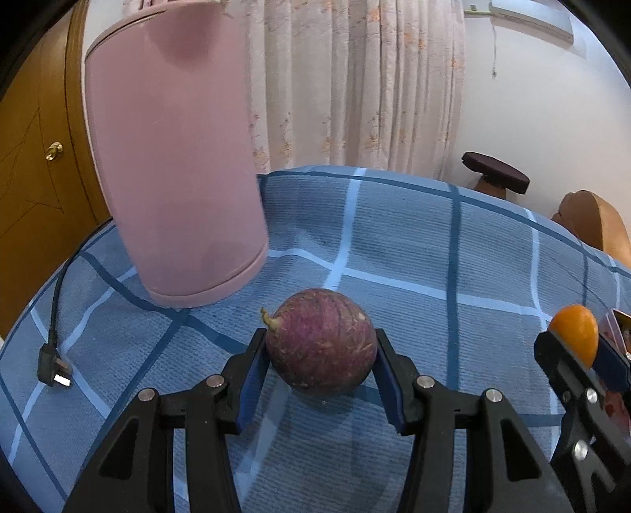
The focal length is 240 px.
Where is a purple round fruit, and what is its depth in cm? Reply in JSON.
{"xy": [320, 341], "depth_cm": 8.4}
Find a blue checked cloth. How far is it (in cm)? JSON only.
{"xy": [461, 275], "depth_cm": 19.2}
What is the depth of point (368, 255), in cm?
22.0
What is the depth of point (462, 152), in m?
1.873
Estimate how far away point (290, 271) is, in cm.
20.4
